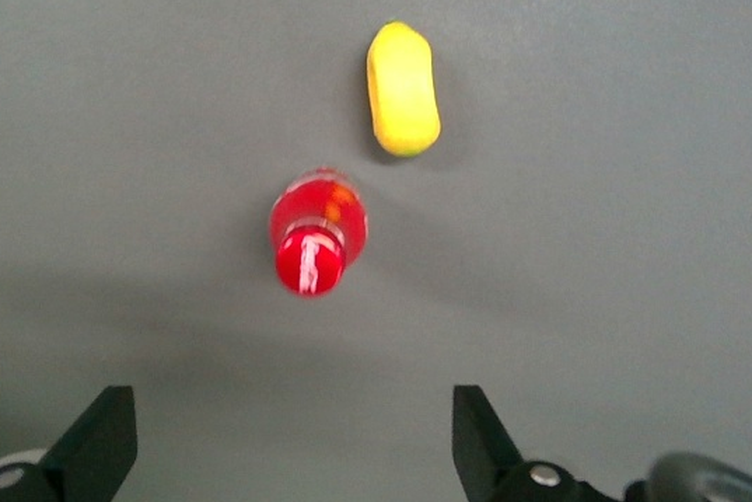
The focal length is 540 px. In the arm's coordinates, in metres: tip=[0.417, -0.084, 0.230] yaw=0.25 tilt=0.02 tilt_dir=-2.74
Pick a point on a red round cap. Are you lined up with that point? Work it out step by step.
Red round cap: pixel (310, 260)
Where the gripper would land: (316, 241)
Error right in the picture ≈ 0.004 m
Error up in the picture ≈ 0.028 m (as if seen from straight overhead; perspective puts the point's pixel below the landing spot)
Picture right, in the arm's axes = (cos(yaw), sin(yaw)) = (cos(0.25), sin(0.25)) = (0.969, 0.247)
Picture up, in the arm's axes = (-sin(yaw), cos(yaw)) = (-0.247, 0.969)
Move = error right × picture right + error up × picture up = 0.004 × (0.969, 0.247) + 0.028 × (-0.247, 0.969) = (-0.003, 0.028) m
Target = tip + move = (0.417, -0.084) + (-0.003, 0.028) = (0.414, -0.056) m
Length of the move = √((-0.003)² + 0.028²) = 0.028 m
Lined up (within 0.02 m)? 0.028 ≥ 0.02, so no
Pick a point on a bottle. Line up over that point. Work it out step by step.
Bottle: pixel (319, 218)
Where the gripper would land: (316, 241)
Error right in the picture ≈ 0.007 m
Error up in the picture ≈ 0.040 m
Picture right, in the arm's axes = (cos(yaw), sin(yaw)) = (cos(0.25), sin(0.25)) = (0.969, 0.247)
Picture up, in the arm's axes = (-sin(yaw), cos(yaw)) = (-0.247, 0.969)
Move = error right × picture right + error up × picture up = 0.007 × (0.969, 0.247) + 0.040 × (-0.247, 0.969) = (-0.003, 0.040) m
Target = tip + move = (0.417, -0.084) + (-0.003, 0.040) = (0.414, -0.044) m
Length of the move = √((-0.003)² + 0.040²) = 0.040 m
Already lined up (within 0.02 m)? 0.040 ≥ 0.02, so no
